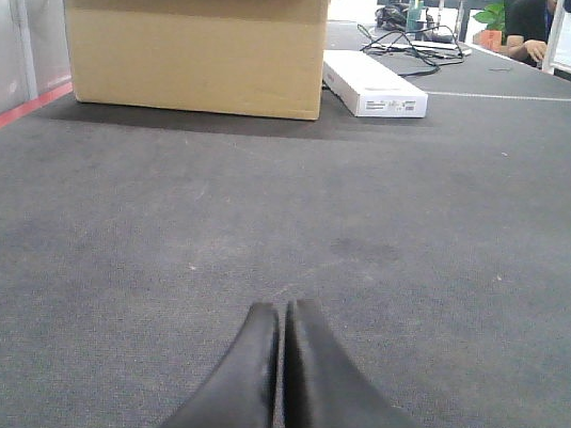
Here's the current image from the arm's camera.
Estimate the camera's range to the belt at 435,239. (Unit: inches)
Depth: 21.8 inches.
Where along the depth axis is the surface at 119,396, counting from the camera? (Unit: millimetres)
I'd estimate 333 millimetres.
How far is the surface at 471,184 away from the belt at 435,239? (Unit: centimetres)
It's about 20.0 centimetres.
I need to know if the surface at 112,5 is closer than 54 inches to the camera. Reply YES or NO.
YES
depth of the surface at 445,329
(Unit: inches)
It's roughly 16.3 inches from the lens.
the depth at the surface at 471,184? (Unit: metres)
0.717 metres.
